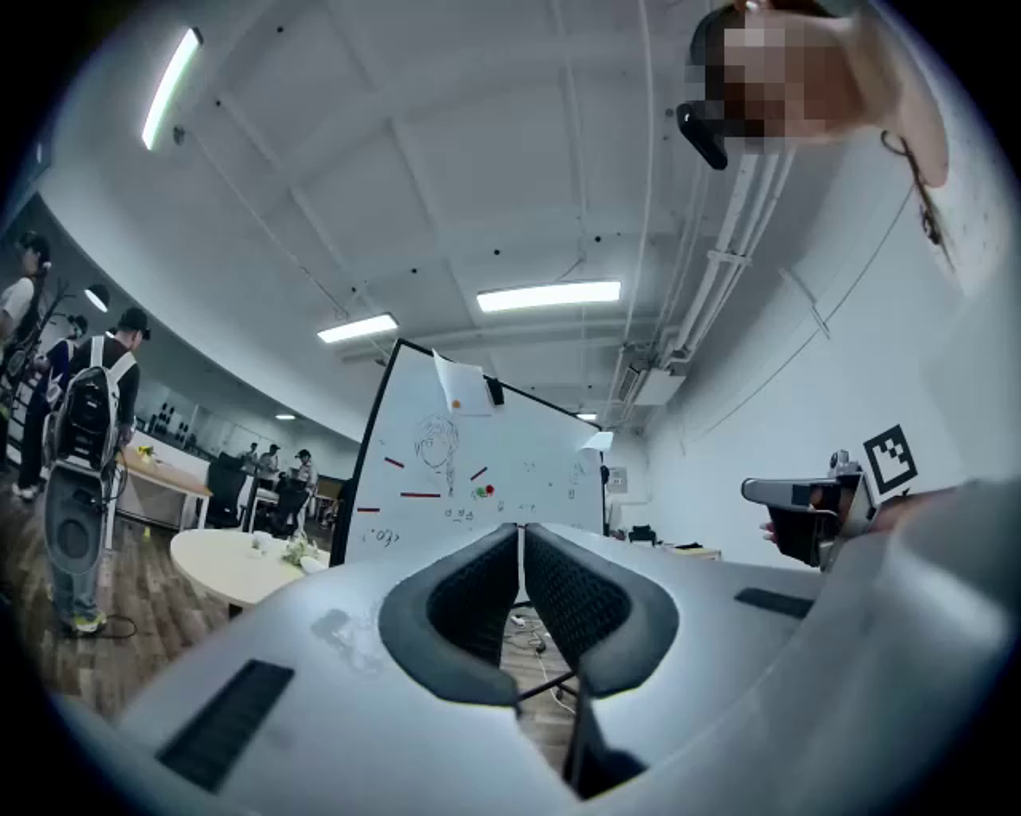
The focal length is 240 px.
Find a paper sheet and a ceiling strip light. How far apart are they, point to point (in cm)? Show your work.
Paper sheet: pixel (463, 381), depth ≈ 90.7 cm
Ceiling strip light: pixel (597, 290), depth ≈ 176.2 cm
Gap in the image plane ≈ 120.1 cm
Depth gap = 176.2 − 90.7 = 85.5 cm
Straight-line distance = √(gap in the image plane² + depth gap²) = √(120.1² + 85.5²) = 147.4 cm
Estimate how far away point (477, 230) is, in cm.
212.0
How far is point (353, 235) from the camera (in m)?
2.07
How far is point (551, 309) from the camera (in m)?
2.88
